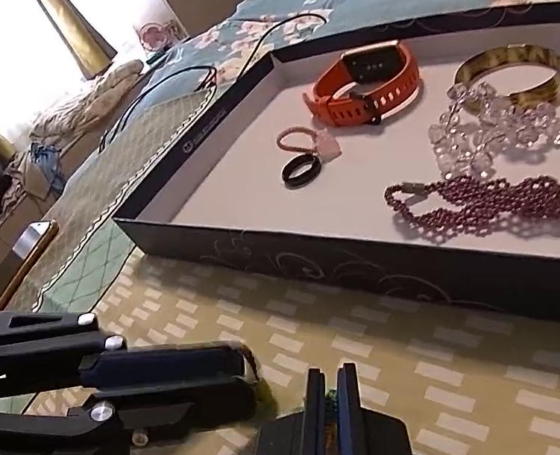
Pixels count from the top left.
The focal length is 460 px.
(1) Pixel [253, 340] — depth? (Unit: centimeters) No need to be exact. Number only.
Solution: 18
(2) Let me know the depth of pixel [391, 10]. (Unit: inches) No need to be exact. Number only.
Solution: 20
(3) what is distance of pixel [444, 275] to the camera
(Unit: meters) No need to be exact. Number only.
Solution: 0.13
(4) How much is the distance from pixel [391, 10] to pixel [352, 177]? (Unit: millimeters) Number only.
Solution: 399
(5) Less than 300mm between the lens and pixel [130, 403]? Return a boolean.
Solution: True
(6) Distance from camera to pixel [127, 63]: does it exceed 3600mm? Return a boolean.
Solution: False
